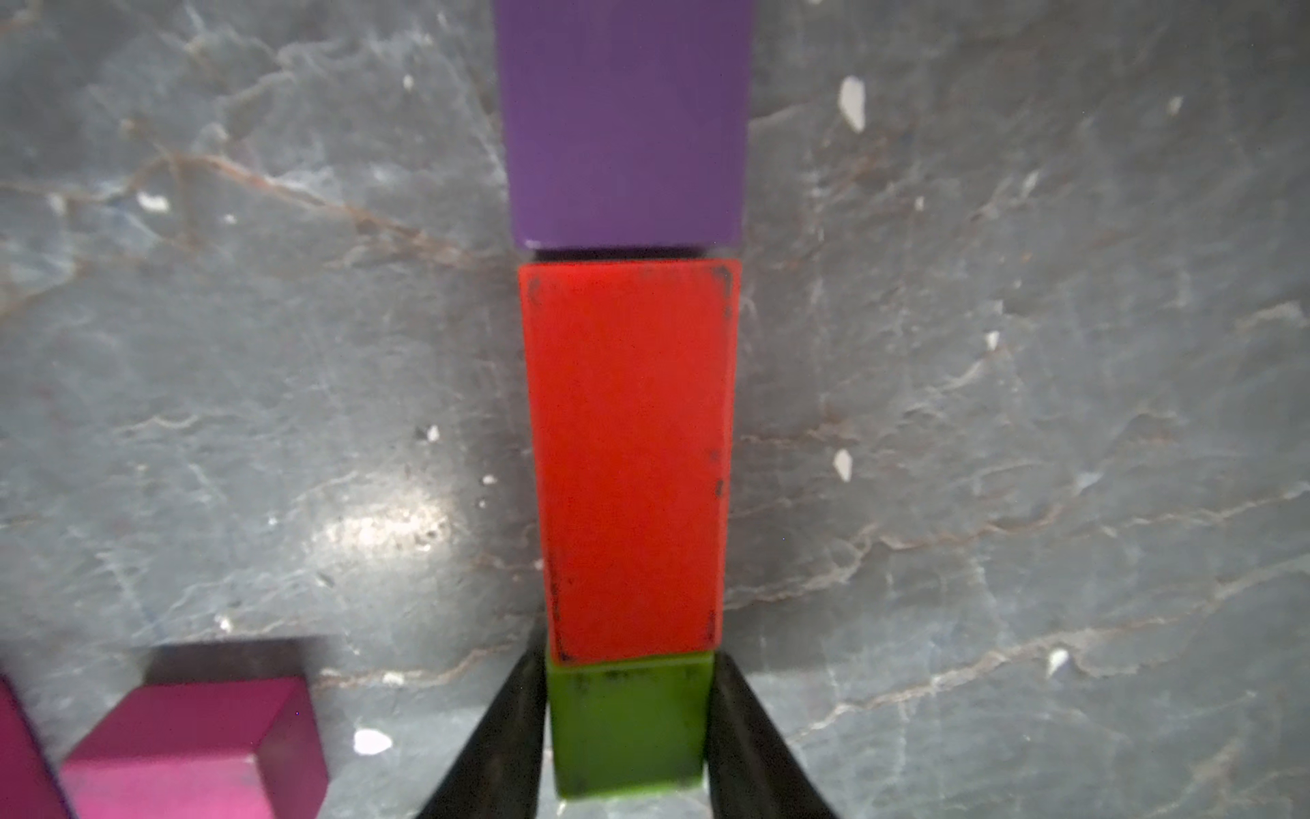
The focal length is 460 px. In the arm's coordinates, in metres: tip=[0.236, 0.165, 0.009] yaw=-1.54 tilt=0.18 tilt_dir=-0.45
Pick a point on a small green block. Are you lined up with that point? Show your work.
Small green block: pixel (627, 723)
Spot straight below the gripper: (634, 672)
Gap right in the image ≈ -0.003 m
Gap up in the image ≈ 0.004 m
Image right, in the arm's axes = (cos(yaw), sin(yaw)) = (cos(-1.54), sin(-1.54)) = (0.031, -1.000)
Image up, in the arm's axes = (-sin(yaw), cos(yaw)) = (1.000, 0.031)
Move = gap right × image right + gap up × image up = -0.003 × (0.031, -1.000) + 0.004 × (1.000, 0.031) = (0.004, 0.003) m
New position = tip + move = (0.236, 0.165) + (0.004, 0.003) = (0.240, 0.168) m
Distance to move = √(0.004² + 0.003²) = 0.005 m
Lined up (within 0.02 m)? 0.005 < 0.02, so yes
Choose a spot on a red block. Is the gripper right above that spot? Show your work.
Red block: pixel (631, 461)
Spot straight below the gripper: (634, 672)
Gap right in the image ≈ -0.002 m
Gap up in the image ≈ 0.051 m
Image right, in the arm's axes = (cos(yaw), sin(yaw)) = (cos(-1.54), sin(-1.54)) = (0.031, -1.000)
Image up, in the arm's axes = (-sin(yaw), cos(yaw)) = (1.000, 0.031)
Move = gap right × image right + gap up × image up = -0.002 × (0.031, -1.000) + 0.051 × (1.000, 0.031) = (0.051, 0.004) m
New position = tip + move = (0.236, 0.165) + (0.051, 0.004) = (0.287, 0.169) m
Distance to move = √(0.051² + 0.004²) = 0.051 m
Lined up (within 0.02 m)? 0.051 ≥ 0.02, so no
